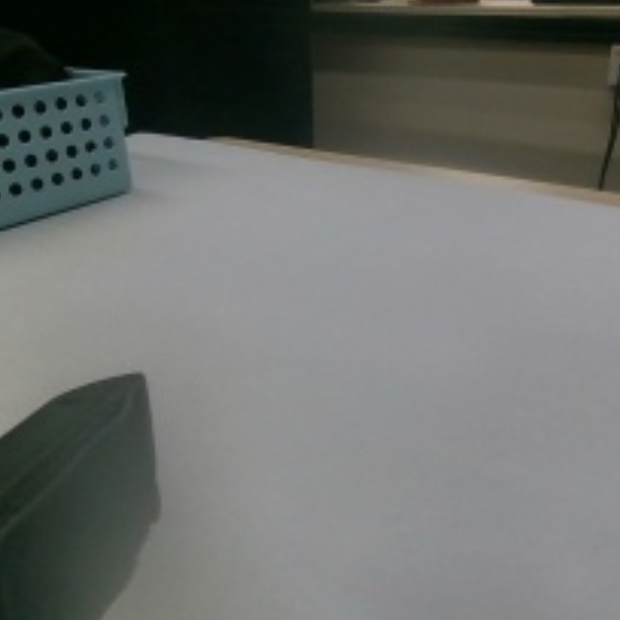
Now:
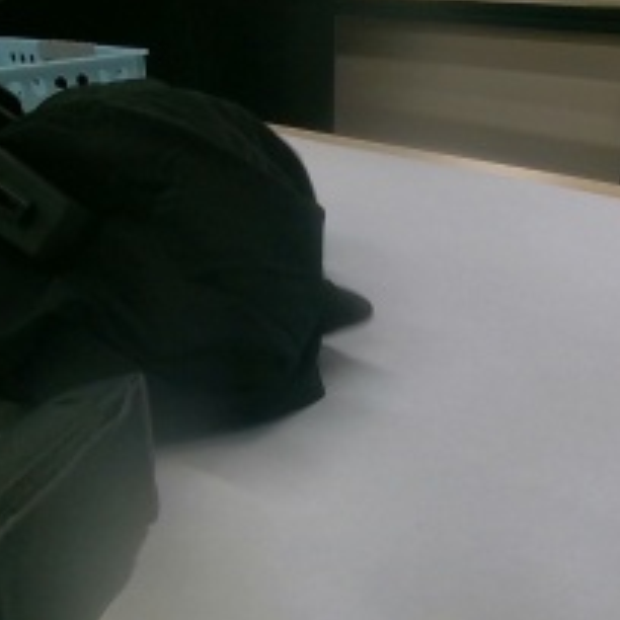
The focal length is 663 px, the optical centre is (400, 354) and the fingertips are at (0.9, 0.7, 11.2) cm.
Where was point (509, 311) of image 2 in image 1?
[490, 315]
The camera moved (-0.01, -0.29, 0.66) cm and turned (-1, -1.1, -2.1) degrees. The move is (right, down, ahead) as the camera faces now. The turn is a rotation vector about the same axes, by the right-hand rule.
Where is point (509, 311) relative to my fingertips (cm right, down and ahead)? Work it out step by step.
Same point in image 1: (490, 315)
Lens distortion: small
With the camera's turn undone = (490, 315) rotated by (1, 1.1, 2.1) degrees = (505, 307)
Shift in x = 505 - 509 = -4 px, too small to triangulate
Depth ≈ 30.3 cm
Right of the camera = (x - centre x) · depth / focal length = (509 - 400) · 30.3 / 663 = 5.0 cm
Down from the camera = (y - centre y) · depth / focal length = (311 - 354) · 30.3 / 663 = -2.0 cm
Offset = (right, down, depth) - fingertips = (5.0, -2.0, 30.3) - (0.9, 0.7, 11.2) = (4.1, -2.7, 19.1) cm
Between the fingers? no
